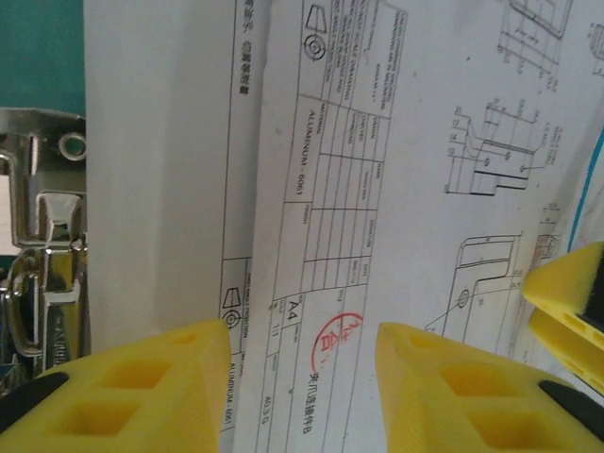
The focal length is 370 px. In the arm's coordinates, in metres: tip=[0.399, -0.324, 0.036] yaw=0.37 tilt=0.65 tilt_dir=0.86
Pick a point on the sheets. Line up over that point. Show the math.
Sheets: pixel (330, 189)
Going straight down, the gripper lands at: (273, 315)
Error right in the picture ≈ 0.019 m
Error up in the picture ≈ 0.036 m
Picture right, in the arm's axes = (cos(yaw), sin(yaw)) = (cos(0.37), sin(0.37)) = (0.932, 0.362)
Picture up, in the arm's axes = (-sin(yaw), cos(yaw)) = (-0.362, 0.932)
Move = error right × picture right + error up × picture up = 0.019 × (0.932, 0.362) + 0.036 × (-0.362, 0.932) = (0.005, 0.040) m
Target = tip + move = (0.399, -0.324) + (0.005, 0.040) = (0.404, -0.284) m
Distance to move = √(0.005² + 0.040²) = 0.040 m
Lined up before moving (within 0.02 m)? 0.040 ≥ 0.02, so no
